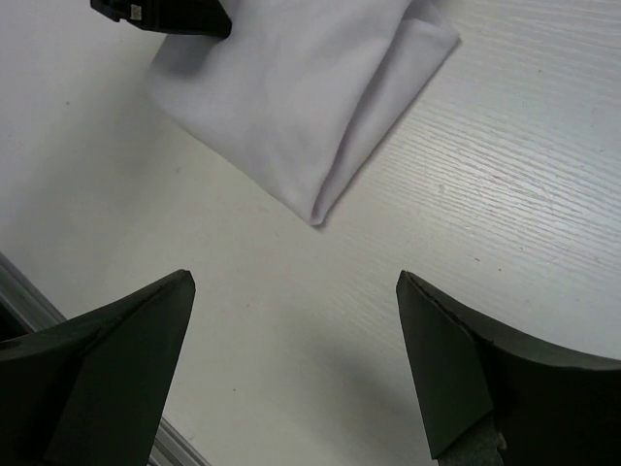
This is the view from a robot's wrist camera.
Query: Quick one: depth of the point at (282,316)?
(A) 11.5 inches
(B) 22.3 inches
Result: (A)
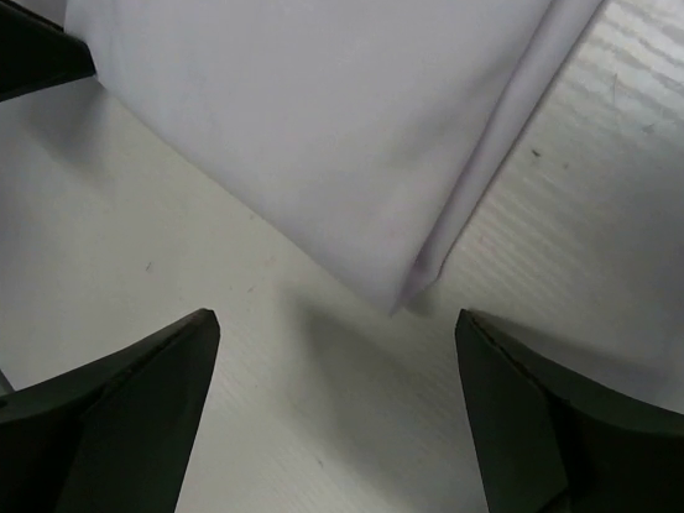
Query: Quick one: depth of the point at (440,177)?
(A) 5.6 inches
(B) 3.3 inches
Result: (A)
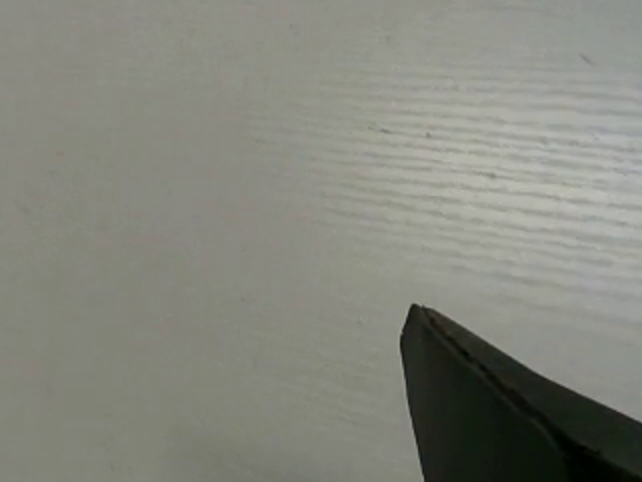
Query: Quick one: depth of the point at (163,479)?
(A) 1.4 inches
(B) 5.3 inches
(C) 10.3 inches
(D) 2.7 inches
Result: (C)
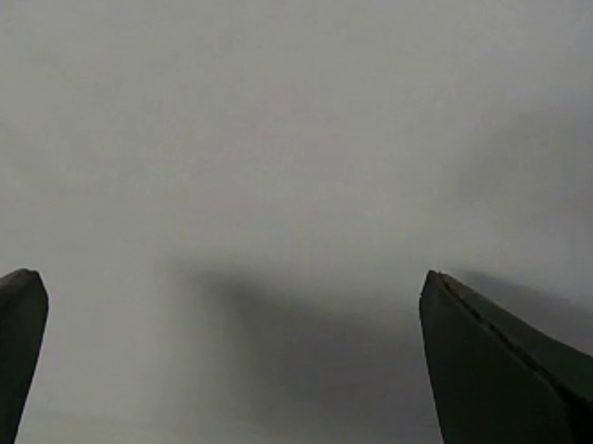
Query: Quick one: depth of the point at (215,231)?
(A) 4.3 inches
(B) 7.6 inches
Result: (B)
